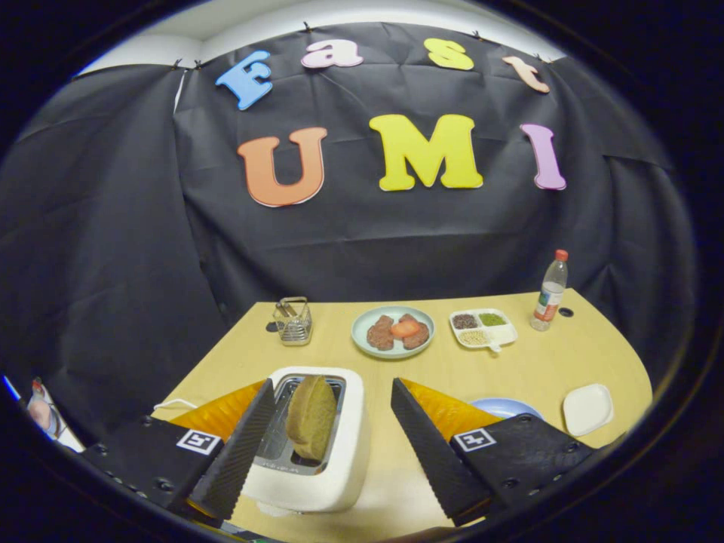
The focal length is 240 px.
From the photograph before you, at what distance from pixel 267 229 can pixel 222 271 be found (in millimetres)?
267

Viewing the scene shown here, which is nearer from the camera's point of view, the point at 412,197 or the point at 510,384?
the point at 510,384

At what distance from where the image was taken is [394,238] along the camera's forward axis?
0.790m

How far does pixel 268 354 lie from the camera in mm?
522

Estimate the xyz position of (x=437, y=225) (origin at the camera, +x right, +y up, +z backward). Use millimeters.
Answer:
(252, 177, -773)

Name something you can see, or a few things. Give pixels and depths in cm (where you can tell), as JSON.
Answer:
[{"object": "white toaster", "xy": [332, 460]}, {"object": "pale plate", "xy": [393, 332], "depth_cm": 56.0}, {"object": "blue plate", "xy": [504, 407], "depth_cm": 28.9}, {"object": "small white square tray", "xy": [587, 409]}, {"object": "plastic bottle", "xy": [551, 291]}, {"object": "wooden table", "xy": [574, 355]}]

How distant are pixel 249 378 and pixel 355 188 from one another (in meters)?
0.690

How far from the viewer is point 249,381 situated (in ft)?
1.375

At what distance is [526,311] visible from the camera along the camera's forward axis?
59.4 cm

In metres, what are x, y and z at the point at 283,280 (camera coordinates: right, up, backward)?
(-0.276, -0.038, -0.832)

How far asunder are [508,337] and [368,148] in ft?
2.434

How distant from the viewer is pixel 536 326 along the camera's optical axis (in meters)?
0.505

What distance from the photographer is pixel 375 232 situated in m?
0.788

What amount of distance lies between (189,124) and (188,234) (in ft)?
1.699

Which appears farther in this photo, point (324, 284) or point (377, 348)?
point (324, 284)

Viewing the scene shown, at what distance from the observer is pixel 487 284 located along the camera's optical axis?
82.8cm

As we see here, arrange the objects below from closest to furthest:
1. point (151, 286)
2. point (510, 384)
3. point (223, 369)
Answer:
point (510, 384) → point (223, 369) → point (151, 286)

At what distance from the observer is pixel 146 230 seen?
0.526m
